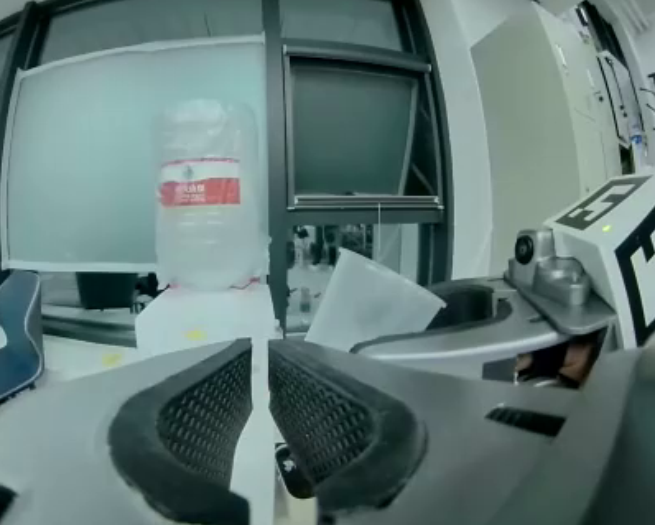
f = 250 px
Input: Camera-to-spot located at (201, 315) range? Report lengths in m. No need to be exact. Number only.
Output: 0.47
Input: What is the distance between the camera and the spot at pixel (117, 280)? Report lengths in m. No need to be exact. Number only.
Output: 1.30
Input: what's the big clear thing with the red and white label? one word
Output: bottle
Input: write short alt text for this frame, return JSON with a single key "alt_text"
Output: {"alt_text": "Wide-angle view past two black textured gripper fingers toward a room with dark-framed windows and a tall pale cabinet."}
Input: Please estimate how far the spot located at (201, 315) lies from the spot at pixel (195, 247). Report lengths in m. No need to be exact. Number only.
Output: 0.14
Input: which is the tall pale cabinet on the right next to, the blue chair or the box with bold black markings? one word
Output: box
